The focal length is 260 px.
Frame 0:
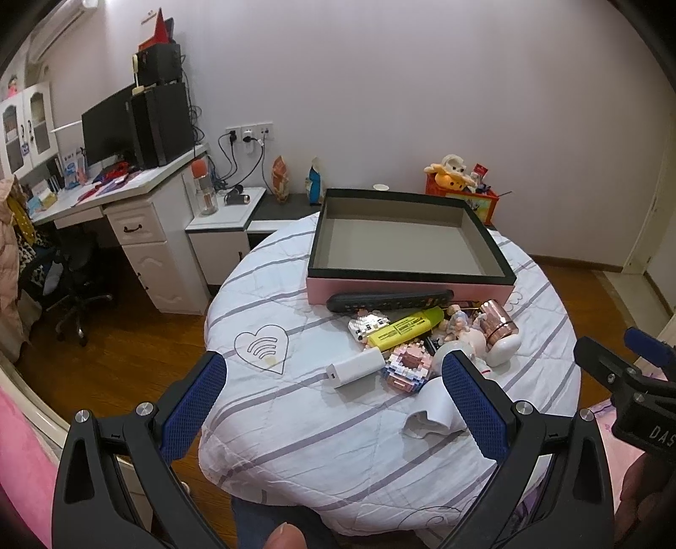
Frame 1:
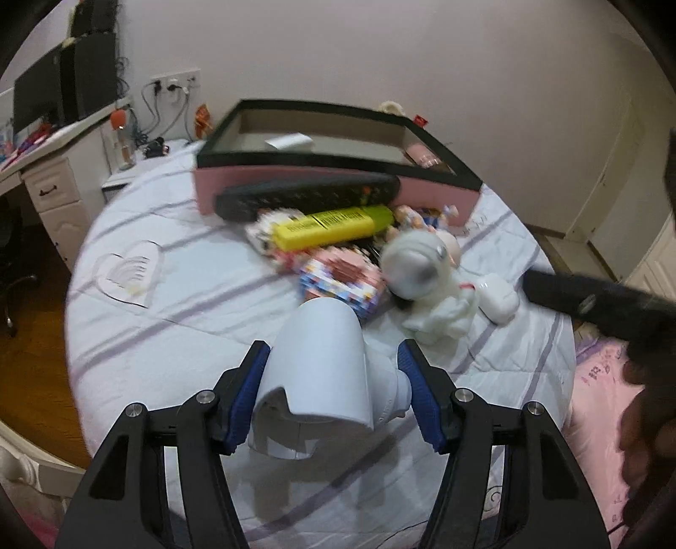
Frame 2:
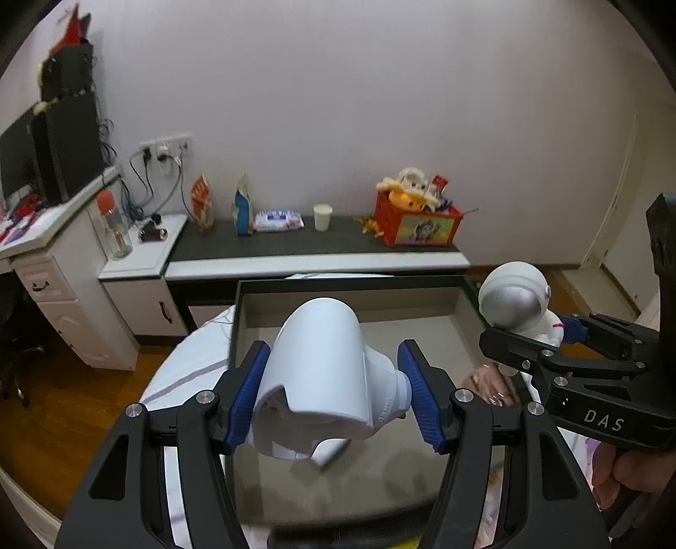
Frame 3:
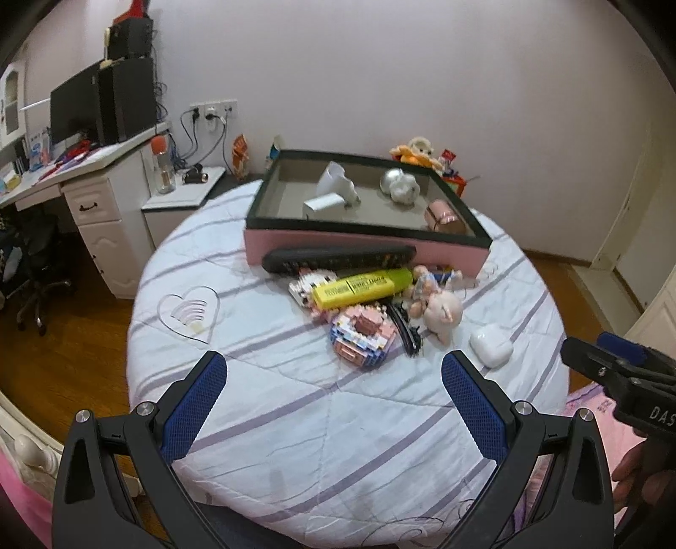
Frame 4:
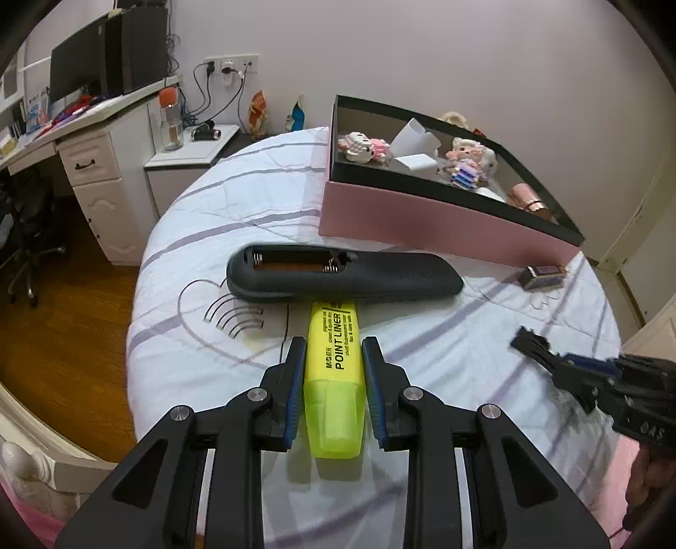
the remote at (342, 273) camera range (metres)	0.14
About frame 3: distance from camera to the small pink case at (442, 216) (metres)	0.32
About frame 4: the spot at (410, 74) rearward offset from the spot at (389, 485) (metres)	0.74
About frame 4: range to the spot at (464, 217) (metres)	0.17
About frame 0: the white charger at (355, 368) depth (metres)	0.23
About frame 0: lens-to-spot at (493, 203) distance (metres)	1.03
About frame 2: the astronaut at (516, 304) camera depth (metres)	0.11
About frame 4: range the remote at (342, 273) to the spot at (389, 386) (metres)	0.07
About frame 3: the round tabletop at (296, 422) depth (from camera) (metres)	0.16
